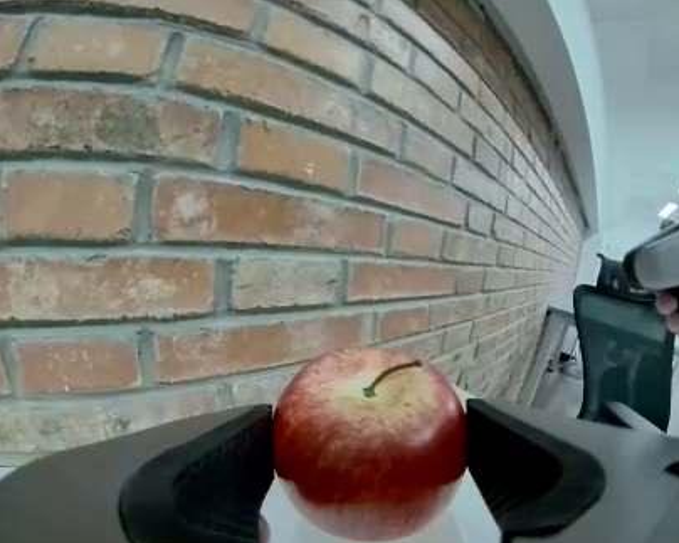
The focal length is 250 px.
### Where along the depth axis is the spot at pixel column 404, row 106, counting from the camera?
about 27.3 cm

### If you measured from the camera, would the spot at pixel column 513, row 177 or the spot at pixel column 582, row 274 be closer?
the spot at pixel column 513, row 177

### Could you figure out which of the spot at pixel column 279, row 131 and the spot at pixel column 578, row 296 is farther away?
the spot at pixel column 578, row 296

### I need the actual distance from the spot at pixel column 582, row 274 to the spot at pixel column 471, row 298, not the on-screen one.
about 260.7 cm

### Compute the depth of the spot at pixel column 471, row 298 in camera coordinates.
about 45.8 cm

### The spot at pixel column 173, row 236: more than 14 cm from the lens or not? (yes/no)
yes

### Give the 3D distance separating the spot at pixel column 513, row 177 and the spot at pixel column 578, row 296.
about 50.7 cm

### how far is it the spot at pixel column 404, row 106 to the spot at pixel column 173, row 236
about 27.9 cm

